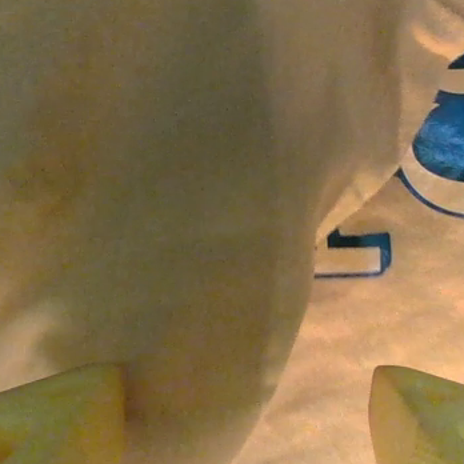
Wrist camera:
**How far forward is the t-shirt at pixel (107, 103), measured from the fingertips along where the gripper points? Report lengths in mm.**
37

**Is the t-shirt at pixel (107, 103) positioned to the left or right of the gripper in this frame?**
left

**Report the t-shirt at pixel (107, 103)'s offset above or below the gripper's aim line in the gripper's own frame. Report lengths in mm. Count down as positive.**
-42

